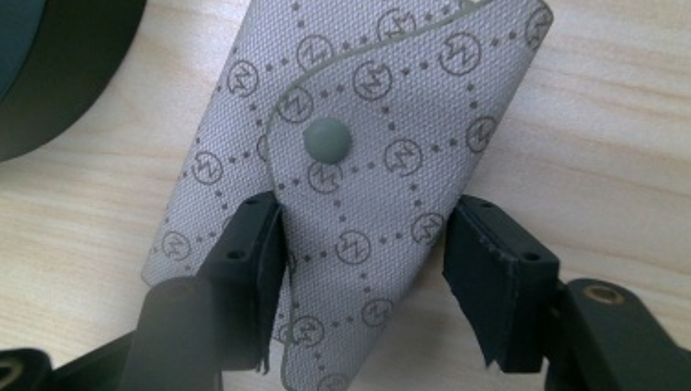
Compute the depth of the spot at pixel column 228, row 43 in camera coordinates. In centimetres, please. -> about 10.8 cm
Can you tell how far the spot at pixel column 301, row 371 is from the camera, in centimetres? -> about 9.8 cm
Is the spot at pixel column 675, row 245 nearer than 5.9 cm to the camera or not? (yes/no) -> no
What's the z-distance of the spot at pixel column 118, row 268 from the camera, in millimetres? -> about 124 mm
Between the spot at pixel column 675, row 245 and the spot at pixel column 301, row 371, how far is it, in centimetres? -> about 10.3 cm
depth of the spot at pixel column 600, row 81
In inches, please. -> about 4.0 in
